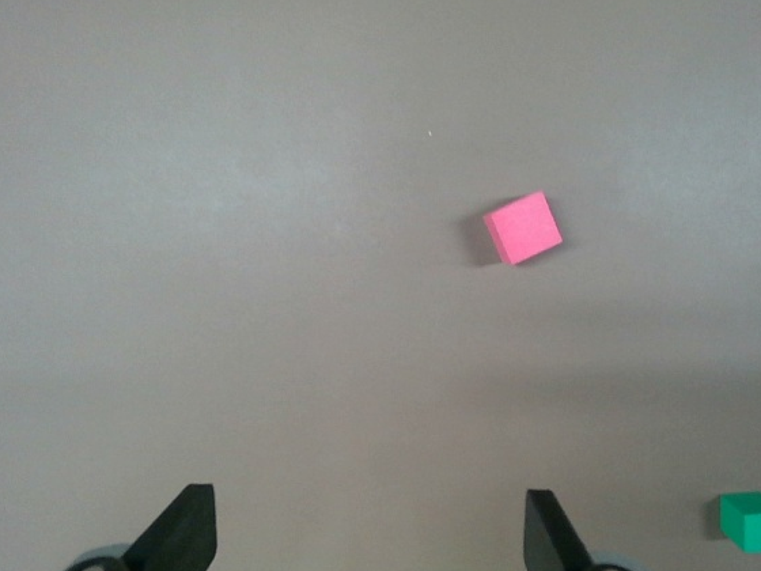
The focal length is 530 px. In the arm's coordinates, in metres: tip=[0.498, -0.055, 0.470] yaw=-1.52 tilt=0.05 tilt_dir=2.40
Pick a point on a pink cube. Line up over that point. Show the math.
Pink cube: at (522, 226)
Going straight down, the gripper lands at: (408, 324)
Error right in the picture: about 0.124 m
Error up in the picture: about 0.111 m
Picture right, in the arm's axes = (cos(yaw), sin(yaw)) = (cos(-1.52), sin(-1.52)) = (0.051, -0.999)
Picture up, in the arm's axes = (-sin(yaw), cos(yaw)) = (0.999, 0.051)
Move = error right * picture right + error up * picture up = 0.124 * (0.051, -0.999) + 0.111 * (0.999, 0.051) = (0.117, -0.118) m
New position = tip + move = (0.498, -0.055) + (0.117, -0.118) = (0.615, -0.173) m
Distance to move = sqrt(0.117^2 + (-0.118)^2) = 0.166 m
Lined up already (within 0.02 m)? 0.166 >= 0.02, so no
